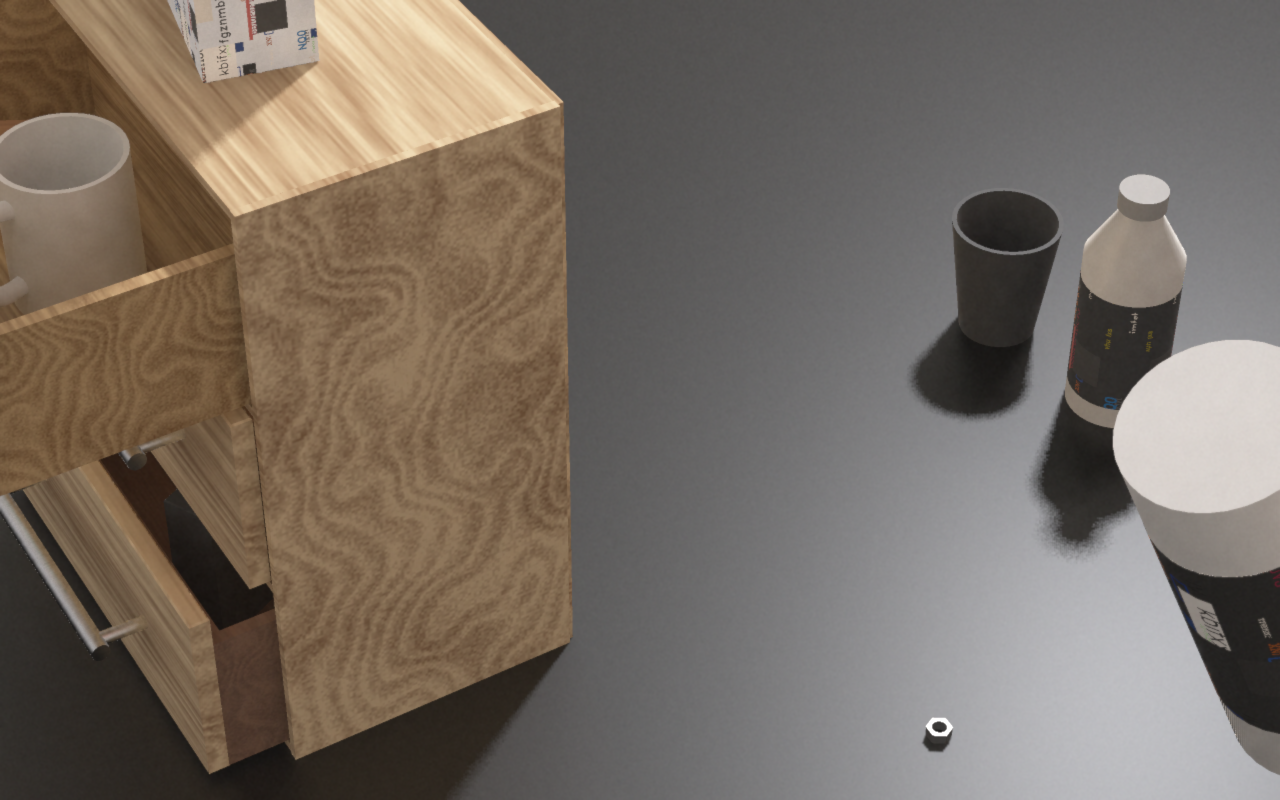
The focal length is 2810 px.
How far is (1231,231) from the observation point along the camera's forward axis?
1919mm

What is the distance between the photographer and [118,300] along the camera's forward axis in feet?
4.30

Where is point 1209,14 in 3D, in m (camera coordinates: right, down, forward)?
(0.431, -0.292, 2.127)

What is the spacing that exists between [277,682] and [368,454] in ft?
0.52

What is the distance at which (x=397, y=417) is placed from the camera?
1.44 metres

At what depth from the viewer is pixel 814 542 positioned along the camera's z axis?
1.68m

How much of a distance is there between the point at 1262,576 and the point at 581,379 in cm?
84.4

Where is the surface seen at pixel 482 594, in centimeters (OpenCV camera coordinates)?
(-8.7, 10.8, 155.3)

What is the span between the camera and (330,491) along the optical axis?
4.737 feet

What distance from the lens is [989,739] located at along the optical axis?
61.49 inches

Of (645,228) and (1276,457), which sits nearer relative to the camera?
(1276,457)

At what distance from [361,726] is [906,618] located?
0.32 m

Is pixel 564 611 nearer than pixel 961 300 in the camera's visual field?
Yes

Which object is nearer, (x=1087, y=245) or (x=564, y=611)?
(x=564, y=611)

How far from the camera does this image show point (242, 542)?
144.7 centimetres

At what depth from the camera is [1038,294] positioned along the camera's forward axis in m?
1.80

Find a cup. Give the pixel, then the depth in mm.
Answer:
[1003,262], 1767 mm

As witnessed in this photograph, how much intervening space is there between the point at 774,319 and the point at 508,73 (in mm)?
484

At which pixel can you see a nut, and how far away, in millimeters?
(940, 726), 1566 millimeters
